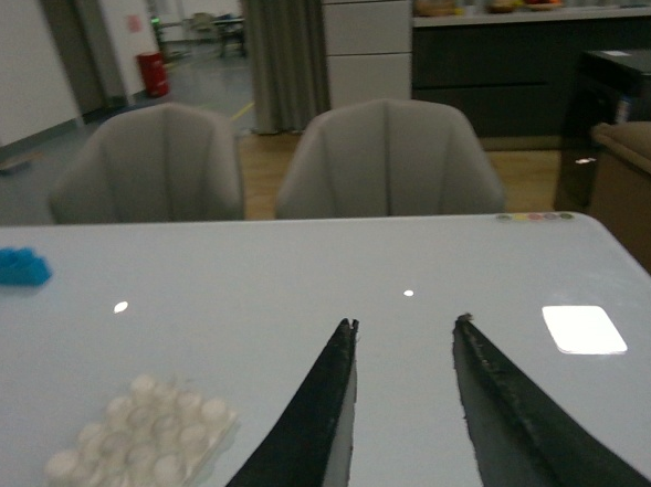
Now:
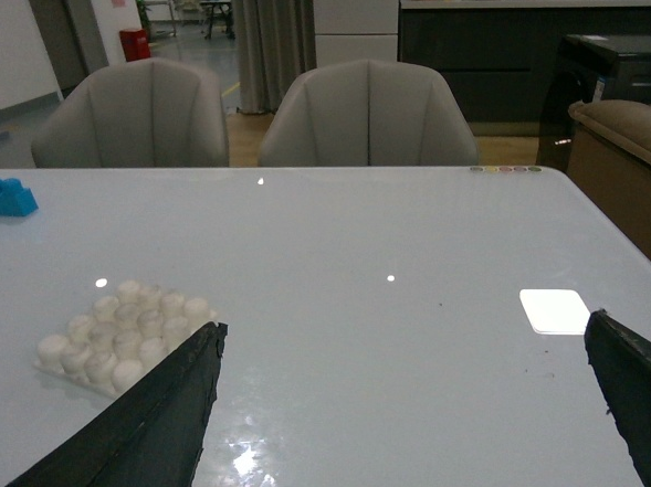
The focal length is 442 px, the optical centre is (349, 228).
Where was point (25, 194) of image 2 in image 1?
[38, 265]
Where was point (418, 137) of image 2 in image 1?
[439, 179]
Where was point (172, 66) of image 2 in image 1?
[186, 113]
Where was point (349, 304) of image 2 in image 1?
[376, 396]
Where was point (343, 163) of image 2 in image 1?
[361, 208]
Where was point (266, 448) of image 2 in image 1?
out of view
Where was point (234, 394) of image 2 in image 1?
out of view
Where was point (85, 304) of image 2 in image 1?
[99, 398]
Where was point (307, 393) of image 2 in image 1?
out of view
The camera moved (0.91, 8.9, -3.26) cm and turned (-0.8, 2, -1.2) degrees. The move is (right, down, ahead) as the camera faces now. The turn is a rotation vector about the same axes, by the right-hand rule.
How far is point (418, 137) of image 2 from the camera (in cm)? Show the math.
In image 1: (439, 179)
Lens distortion: small
Corrected for the turn = (439, 179) rotated by (0.8, -2, 1.2) degrees = (424, 175)
Shift in y = 175 − 137 = 38 px
Pixels from centre = 175 − 228 = -53 px
Depth = (focal length × move down − pixels from centre × move ahead) / shift = (442 × 8.9 − (-53) × (-3.26)) / 38 = (3933.8 − 172.78) / 38 = 3761.02 / 38 = 99.0 cm
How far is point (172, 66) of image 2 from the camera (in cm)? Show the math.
In image 1: (186, 113)
Lens distortion: small
Corrected for the turn = (186, 113) rotated by (0.8, -2, 1.2) degrees = (170, 101)
Shift in y = 101 − 66 = 35 px
Pixels from centre = 101 − 228 = -127 px
Depth = (focal length × move down − pixels from centre × move ahead) / shift = (442 × 8.9 − (-127) × (-3.26)) / 35 = (3933.8 − 414.02) / 35 = 3519.78 / 35 = 100.6 cm
